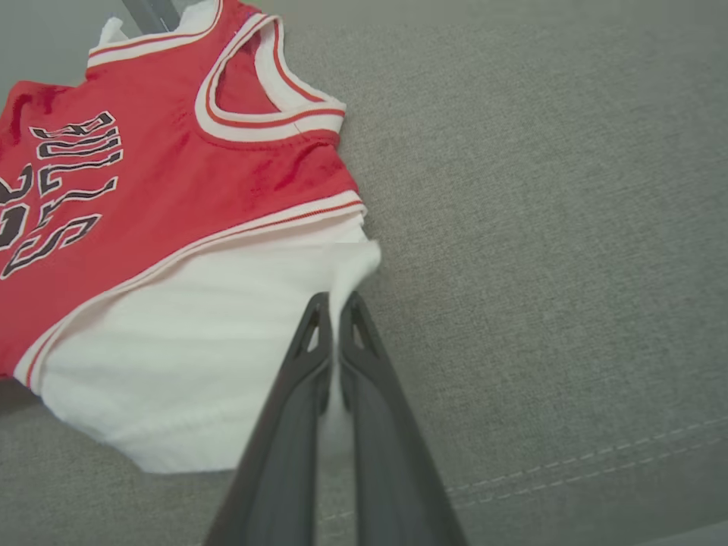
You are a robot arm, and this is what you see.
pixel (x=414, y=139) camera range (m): 0.201
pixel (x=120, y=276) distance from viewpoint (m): 0.173
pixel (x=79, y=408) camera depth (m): 0.120
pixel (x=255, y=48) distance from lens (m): 0.272
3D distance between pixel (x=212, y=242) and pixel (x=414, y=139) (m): 0.117
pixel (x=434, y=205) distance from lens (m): 0.179
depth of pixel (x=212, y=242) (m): 0.167
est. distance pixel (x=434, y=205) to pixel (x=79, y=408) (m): 0.166
